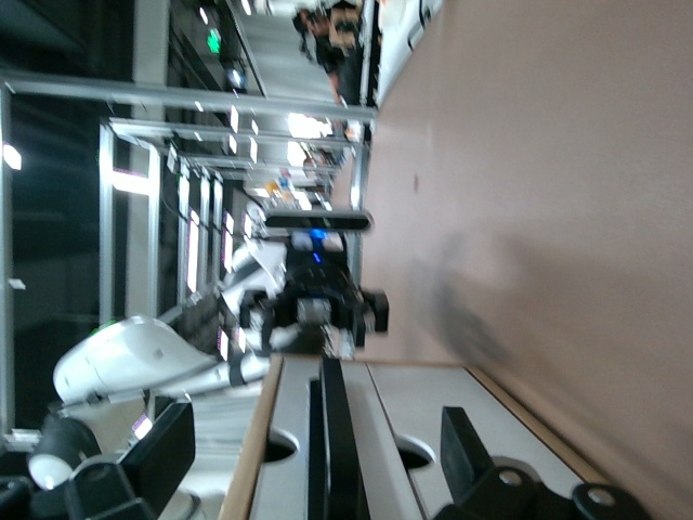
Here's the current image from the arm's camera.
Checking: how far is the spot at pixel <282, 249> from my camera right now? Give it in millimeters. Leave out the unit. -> 485
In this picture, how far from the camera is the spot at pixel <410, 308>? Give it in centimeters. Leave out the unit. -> 71.4
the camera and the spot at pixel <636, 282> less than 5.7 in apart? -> no
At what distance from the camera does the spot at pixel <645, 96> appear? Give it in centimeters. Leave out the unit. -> 22.6
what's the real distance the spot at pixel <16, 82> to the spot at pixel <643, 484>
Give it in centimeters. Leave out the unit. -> 162.9
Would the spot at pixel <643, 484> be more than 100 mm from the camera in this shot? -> yes
